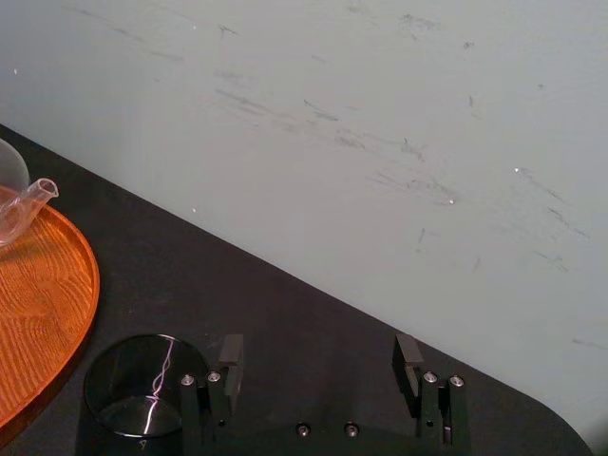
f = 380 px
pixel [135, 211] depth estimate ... 43.7cm
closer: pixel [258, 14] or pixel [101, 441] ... Pixel [101, 441]
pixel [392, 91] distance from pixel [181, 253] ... 26.9cm
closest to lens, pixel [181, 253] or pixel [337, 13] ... Pixel [337, 13]
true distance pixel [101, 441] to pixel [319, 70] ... 34.1cm
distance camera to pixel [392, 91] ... 35.5cm
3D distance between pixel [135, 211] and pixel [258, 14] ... 25.4cm
